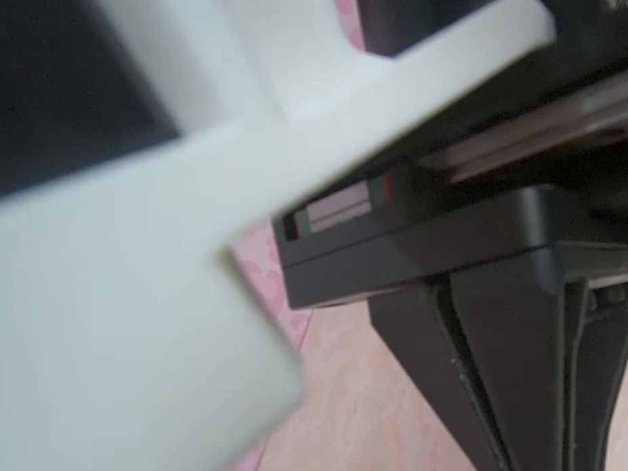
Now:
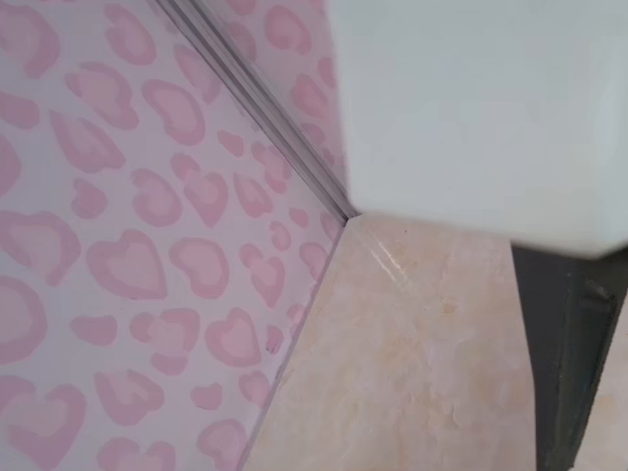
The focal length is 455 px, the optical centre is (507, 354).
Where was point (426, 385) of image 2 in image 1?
hidden
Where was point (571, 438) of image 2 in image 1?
moved
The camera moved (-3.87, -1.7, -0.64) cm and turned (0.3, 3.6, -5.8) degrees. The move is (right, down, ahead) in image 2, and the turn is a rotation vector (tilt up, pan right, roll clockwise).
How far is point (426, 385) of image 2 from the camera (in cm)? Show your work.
Match in image 1: hidden, so can't triangulate
Depth by eye ≈ 47.4 cm
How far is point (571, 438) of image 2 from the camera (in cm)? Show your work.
Match in image 1: it moved, so can't triangulate
Depth by eye ≈ 14.0 cm
